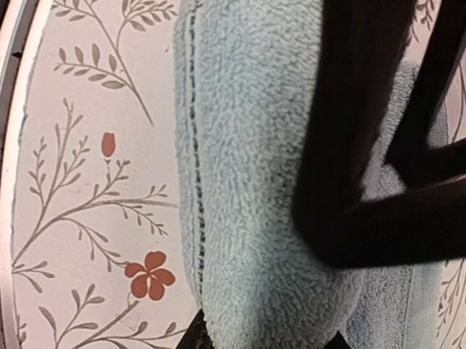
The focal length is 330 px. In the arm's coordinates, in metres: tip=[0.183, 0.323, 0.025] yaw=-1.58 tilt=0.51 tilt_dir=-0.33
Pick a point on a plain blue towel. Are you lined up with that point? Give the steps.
Plain blue towel: at (246, 167)
Spot straight below the gripper: (252, 297)
Offset right in the image ≈ -0.007 m
Offset up in the image ≈ 0.049 m
Image right, in the arm's axes = (cos(yaw), sin(yaw)) = (cos(-1.58), sin(-1.58)) = (-0.009, -1.000)
Image up, in the arm's axes = (-sin(yaw), cos(yaw)) = (1.000, -0.009)
Move = offset right × image right + offset up × image up = -0.007 × (-0.009, -1.000) + 0.049 × (1.000, -0.009) = (0.049, 0.007) m
New position = tip + move = (0.183, 0.323) + (0.049, 0.007) = (0.232, 0.330) m
Distance to move = √(0.049² + 0.007²) = 0.049 m
Lined up (within 0.02 m)? 0.049 ≥ 0.02, so no
